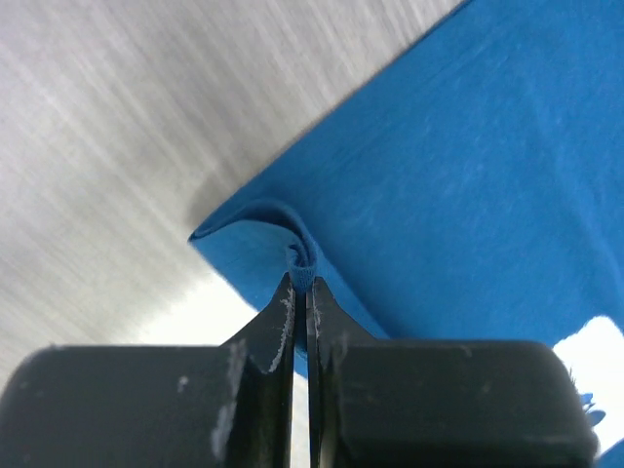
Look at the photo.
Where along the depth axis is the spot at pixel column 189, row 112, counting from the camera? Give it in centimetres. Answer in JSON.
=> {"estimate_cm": 18.2}
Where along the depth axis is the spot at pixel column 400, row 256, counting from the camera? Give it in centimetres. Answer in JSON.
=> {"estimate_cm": 24.0}
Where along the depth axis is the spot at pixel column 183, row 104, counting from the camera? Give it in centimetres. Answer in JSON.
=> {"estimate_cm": 18.0}
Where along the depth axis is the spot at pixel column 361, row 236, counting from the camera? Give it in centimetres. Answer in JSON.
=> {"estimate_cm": 22.8}
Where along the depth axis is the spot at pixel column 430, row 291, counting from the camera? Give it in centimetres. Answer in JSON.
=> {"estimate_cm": 25.6}
